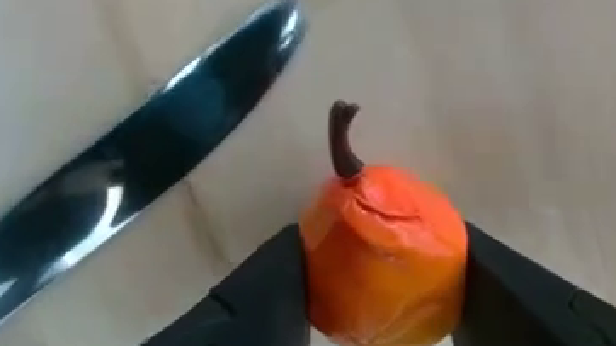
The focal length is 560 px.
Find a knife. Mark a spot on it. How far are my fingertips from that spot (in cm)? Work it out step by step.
Where the fingertips would meet: at (389, 252), depth ≈ 10.9 cm
Knife: at (109, 183), depth ≈ 10.3 cm
Ahead = object depth - fingertip depth = 10.3 - 10.9 = -0.6 cm
Right of the fingertips ≈ -5.3 cm
Down from the fingertips ≈ -1.4 cm
Total distance = sqrt(ahead^2 + right^2 + down^2) = sqrt((-0.6)^2 + (-5.3)^2 + (-1.4)^2) = 5.5 cm
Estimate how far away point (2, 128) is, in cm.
10.3
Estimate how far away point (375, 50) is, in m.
0.11
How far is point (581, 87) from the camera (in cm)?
11.0
